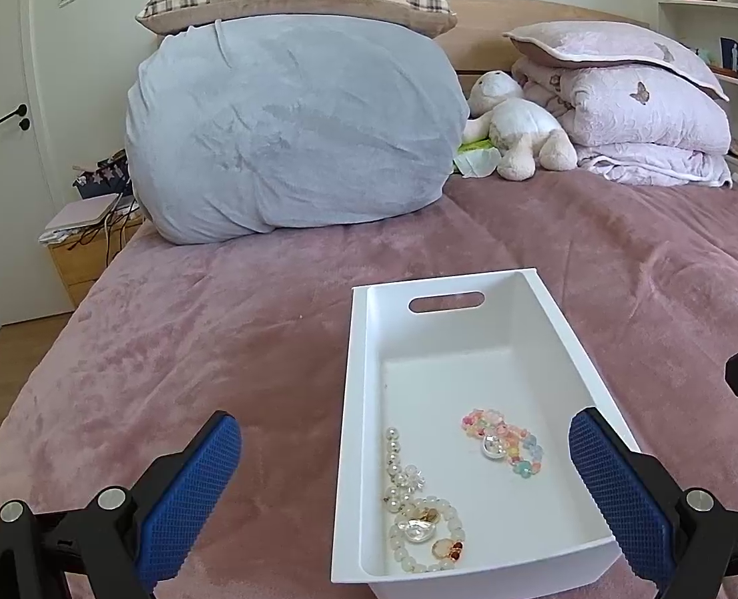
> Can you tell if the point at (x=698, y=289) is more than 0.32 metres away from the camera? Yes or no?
Yes
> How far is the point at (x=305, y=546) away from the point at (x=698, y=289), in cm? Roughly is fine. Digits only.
56
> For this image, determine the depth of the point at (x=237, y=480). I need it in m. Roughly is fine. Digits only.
0.31
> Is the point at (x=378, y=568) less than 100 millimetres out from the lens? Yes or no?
No
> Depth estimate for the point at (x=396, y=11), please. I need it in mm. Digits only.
675
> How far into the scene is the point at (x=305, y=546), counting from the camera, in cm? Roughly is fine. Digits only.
26
